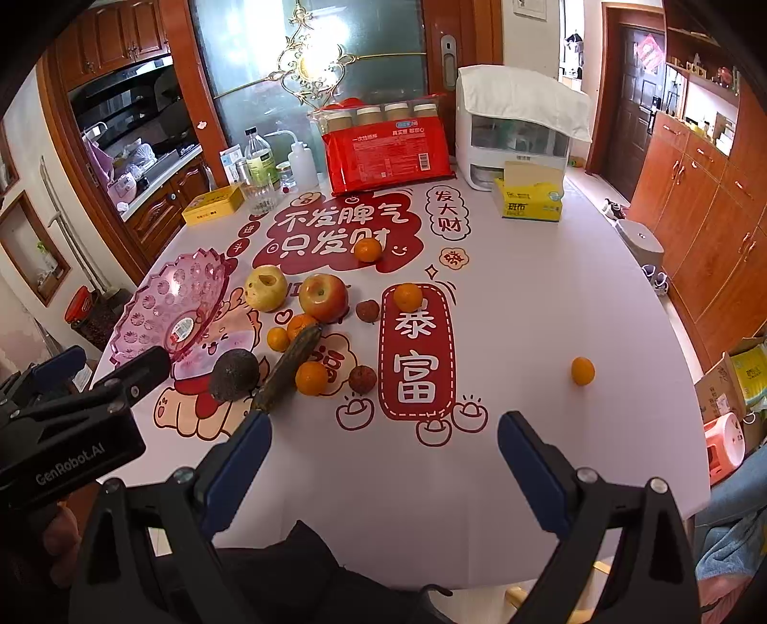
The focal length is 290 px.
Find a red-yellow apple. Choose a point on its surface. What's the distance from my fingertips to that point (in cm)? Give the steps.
Where the fingertips would meet: at (387, 411), depth ≈ 12.9 cm
Red-yellow apple: at (323, 297), depth ≈ 37.6 cm
Ahead = object depth - fingertip depth = 37.6 - 12.9 = 24.7 cm
Right of the fingertips ≈ -8.1 cm
Down from the fingertips ≈ -7.9 cm
Total distance = sqrt(ahead^2 + right^2 + down^2) = sqrt(24.7^2 + (-8.1)^2 + (-7.9)^2) = 27.2 cm
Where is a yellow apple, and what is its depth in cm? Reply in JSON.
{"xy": [267, 284], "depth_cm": 41.2}
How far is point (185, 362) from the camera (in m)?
0.393
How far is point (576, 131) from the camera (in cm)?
40.9
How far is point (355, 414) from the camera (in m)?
0.328
